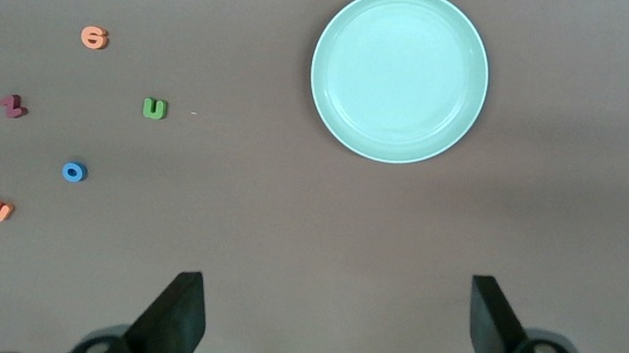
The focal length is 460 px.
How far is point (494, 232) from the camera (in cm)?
58.1
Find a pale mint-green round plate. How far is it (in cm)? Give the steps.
Position in the image: (398, 66)
Edge pixels: (311, 75), (487, 75)
Size in the image = 487 − 311 = 176 px
True size ≈ 19.7 cm
Distance = focal length × true size / size in the image = 460 × 19.7 / 176 = 51.5 cm
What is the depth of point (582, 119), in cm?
54.4
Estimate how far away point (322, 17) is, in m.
0.517
